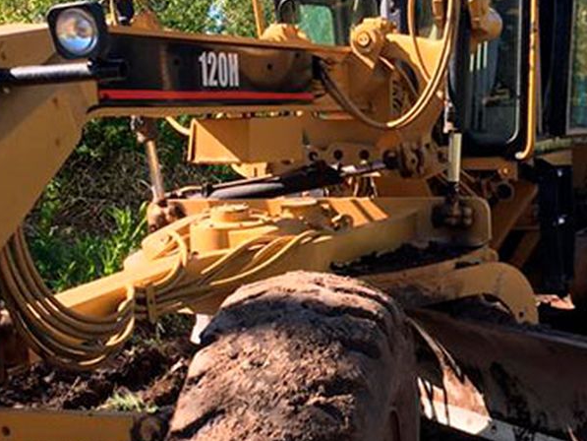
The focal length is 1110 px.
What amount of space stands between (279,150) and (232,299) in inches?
63.2

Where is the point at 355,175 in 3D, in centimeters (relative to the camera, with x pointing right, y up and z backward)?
(29, 21, -517)

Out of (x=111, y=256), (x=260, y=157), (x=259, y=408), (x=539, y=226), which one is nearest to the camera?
(x=259, y=408)

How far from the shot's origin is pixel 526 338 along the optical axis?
14.7ft

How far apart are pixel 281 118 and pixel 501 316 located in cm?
130

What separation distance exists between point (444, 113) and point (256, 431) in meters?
3.03

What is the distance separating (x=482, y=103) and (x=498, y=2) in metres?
0.54

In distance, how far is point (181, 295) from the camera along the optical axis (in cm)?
369

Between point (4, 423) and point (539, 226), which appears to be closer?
point (4, 423)

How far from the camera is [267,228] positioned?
13.8 ft

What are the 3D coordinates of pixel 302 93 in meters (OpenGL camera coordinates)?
(0.04, 0.50, -4.35)

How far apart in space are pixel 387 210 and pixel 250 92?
1.17m

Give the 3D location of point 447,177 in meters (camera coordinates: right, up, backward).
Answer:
(0.73, 0.20, -5.18)

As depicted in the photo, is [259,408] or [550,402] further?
[550,402]

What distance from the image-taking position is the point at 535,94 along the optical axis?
5.66 meters

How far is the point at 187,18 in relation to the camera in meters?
11.9

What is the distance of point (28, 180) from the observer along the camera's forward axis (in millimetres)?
2960

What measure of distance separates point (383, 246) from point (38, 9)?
6.67m

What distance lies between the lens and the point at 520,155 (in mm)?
5744

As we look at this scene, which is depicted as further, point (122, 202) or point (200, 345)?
point (122, 202)

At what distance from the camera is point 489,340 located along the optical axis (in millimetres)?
4683

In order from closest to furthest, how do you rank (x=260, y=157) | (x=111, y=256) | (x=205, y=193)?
(x=260, y=157)
(x=205, y=193)
(x=111, y=256)

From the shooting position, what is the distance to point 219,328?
2733mm
